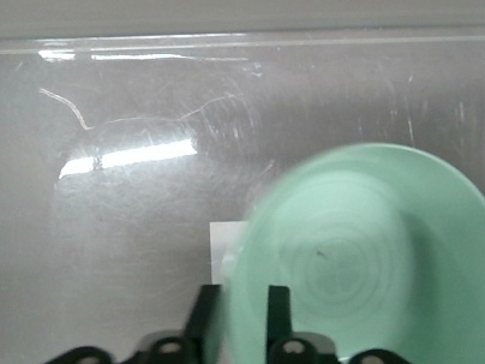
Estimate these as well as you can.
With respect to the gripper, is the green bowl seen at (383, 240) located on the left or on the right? Right for the green bowl seen at (383, 240).
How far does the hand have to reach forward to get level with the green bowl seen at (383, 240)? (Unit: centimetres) About 5.0 centimetres, forward only.
